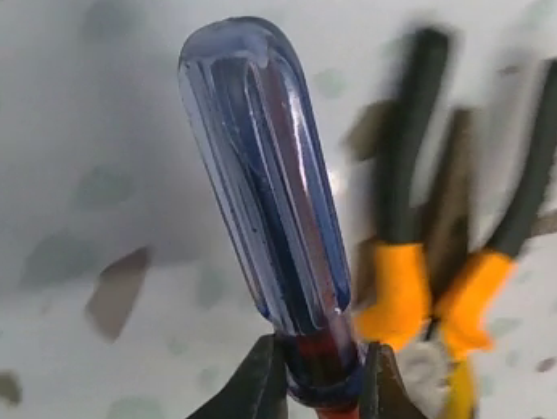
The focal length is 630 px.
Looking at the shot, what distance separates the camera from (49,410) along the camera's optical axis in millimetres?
172

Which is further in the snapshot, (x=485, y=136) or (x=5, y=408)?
(x=485, y=136)

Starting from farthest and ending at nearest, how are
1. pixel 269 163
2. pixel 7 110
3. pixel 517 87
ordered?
pixel 517 87 > pixel 7 110 > pixel 269 163

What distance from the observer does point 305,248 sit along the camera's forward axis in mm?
114

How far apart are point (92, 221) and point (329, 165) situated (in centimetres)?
6.3

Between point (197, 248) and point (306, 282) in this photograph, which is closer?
point (306, 282)

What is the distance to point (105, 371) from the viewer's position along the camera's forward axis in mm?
174

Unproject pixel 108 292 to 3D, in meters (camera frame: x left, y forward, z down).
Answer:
(0.042, 0.165, 0.021)

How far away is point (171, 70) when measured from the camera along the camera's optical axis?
148 mm

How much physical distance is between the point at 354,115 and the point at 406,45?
23mm

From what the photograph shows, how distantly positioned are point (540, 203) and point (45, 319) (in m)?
0.140

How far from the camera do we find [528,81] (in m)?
0.190

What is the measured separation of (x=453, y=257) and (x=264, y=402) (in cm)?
10.9

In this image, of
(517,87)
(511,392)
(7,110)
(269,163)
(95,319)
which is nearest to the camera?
(269,163)

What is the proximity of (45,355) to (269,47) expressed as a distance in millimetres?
107

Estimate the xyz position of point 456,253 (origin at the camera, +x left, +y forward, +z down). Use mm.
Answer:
(-56, 192, 14)

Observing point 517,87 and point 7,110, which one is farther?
point 517,87

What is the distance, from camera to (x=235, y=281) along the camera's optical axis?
0.178 meters

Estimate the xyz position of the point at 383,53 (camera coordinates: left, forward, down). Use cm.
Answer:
(-2.8, 16.7, -4.1)

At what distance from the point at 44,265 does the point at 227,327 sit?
5.3 centimetres

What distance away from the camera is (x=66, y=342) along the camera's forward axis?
166 mm

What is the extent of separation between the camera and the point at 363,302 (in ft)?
0.648

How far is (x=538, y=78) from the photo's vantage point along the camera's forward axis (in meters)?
0.191
